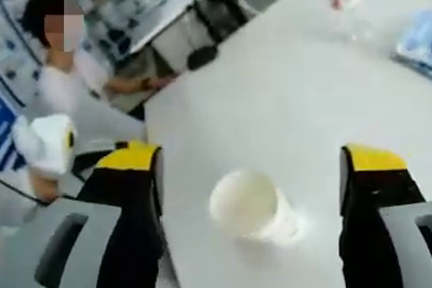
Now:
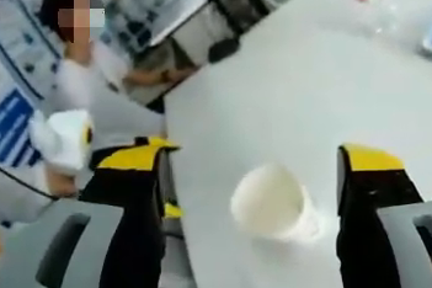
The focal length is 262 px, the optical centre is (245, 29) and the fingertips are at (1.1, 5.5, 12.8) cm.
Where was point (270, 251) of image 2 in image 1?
[251, 252]
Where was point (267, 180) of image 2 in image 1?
[243, 183]
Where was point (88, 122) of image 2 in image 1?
[70, 127]
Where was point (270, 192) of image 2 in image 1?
[246, 195]
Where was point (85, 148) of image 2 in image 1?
[67, 153]
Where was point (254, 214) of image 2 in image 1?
[233, 216]
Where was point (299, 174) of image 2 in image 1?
[276, 177]
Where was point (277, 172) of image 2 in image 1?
[253, 176]
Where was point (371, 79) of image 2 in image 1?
[346, 85]
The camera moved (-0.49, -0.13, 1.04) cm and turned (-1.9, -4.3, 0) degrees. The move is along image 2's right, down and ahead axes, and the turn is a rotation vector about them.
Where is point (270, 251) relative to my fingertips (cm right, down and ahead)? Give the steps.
Match in image 1: (251, 252)
Lens distortion: large, but it has little effect on this depth
Corrected for the turn = (251, 252) rotated by (1.9, 4.3, 0) degrees = (270, 238)
Shift in y = 238 − 251 = -13 px
Pixels from centre = 238 − 29 = 209 px
Depth = (focal length × move down − pixels from centre × move ahead) / shift = (262 × (-0.13) − 209 × 1.04) / (-13) = (-34.06 − 217.36) / (-13) = -251.42 / (-13) = 19.3 cm
Right of the camera ≈ 2.5 cm
Down from the camera ≈ 22.6 cm
Offset = (right, down, depth) − fingertips = (2.5, 22.6, 19.3) − (1.1, 5.5, 12.8) = (1.4, 17.1, 6.5) cm
Between the fingers? no
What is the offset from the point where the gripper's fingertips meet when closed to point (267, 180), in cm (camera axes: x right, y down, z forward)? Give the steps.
Match in image 1: (243, 183)
Lens distortion: too large to triangulate
Estimated depth ≈ 20.8 cm
Right of the camera ≈ 2.0 cm
Down from the camera ≈ 13.7 cm
Offset = (right, down, depth) − fingertips = (2.0, 13.7, 20.8) − (1.1, 5.5, 12.8) = (0.9, 8.2, 8.0) cm
Between the fingers? no
